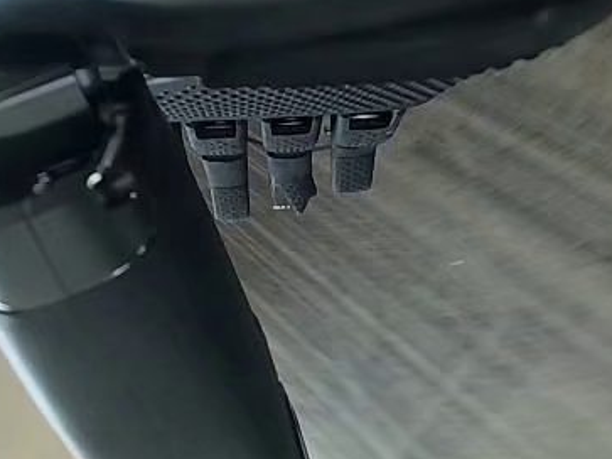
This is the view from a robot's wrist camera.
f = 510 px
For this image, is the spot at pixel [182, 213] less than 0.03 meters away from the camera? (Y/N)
N.
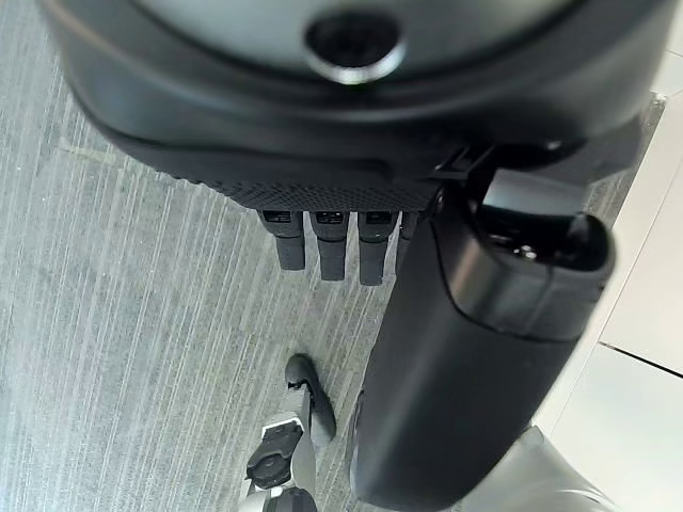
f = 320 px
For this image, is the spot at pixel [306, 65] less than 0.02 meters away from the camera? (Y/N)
N.
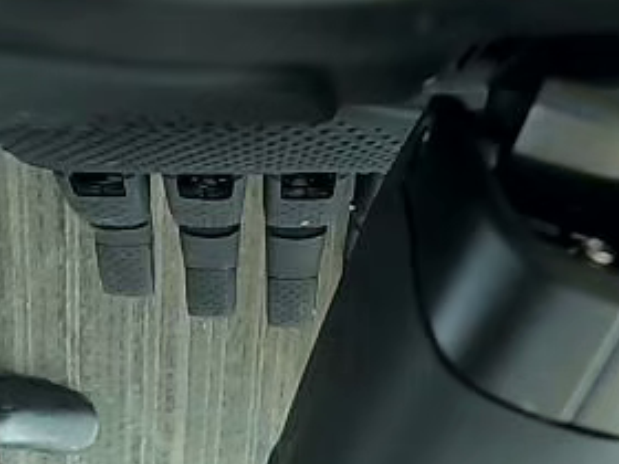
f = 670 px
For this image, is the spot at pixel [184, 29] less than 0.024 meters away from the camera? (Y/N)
N.
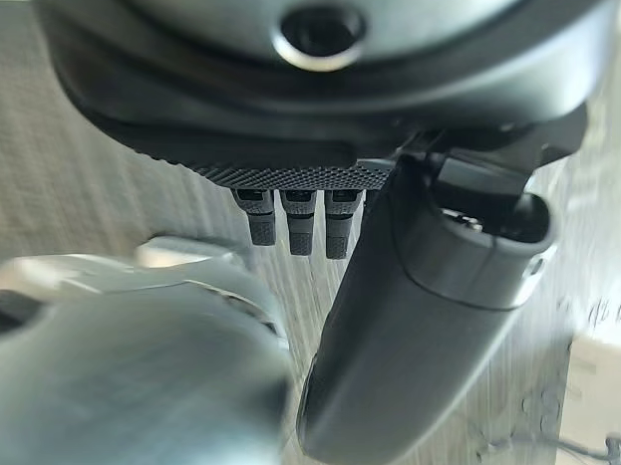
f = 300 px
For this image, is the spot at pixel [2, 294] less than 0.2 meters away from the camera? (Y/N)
Y.
